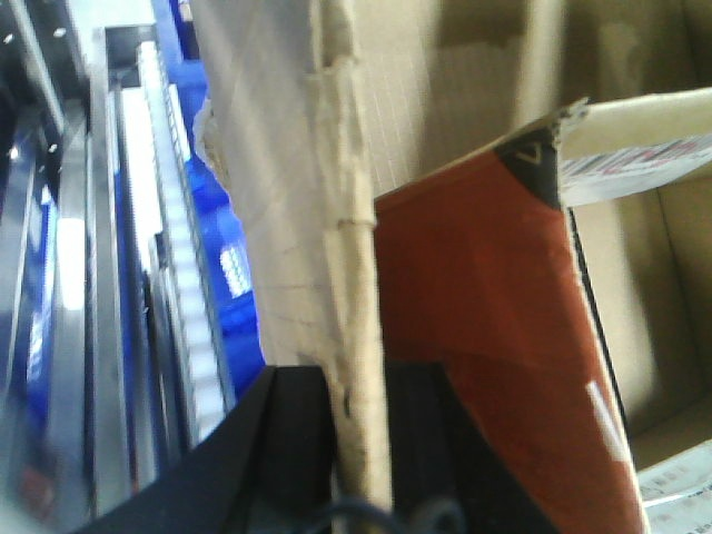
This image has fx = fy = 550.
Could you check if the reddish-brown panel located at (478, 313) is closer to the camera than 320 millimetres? Yep.
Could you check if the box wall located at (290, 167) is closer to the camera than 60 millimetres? Nope.
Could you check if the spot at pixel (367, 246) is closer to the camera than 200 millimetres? Yep.
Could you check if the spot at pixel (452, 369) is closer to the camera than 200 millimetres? Yep.
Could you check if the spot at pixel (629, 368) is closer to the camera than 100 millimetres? Nope.
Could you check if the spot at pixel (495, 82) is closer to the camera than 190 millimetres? Nope.
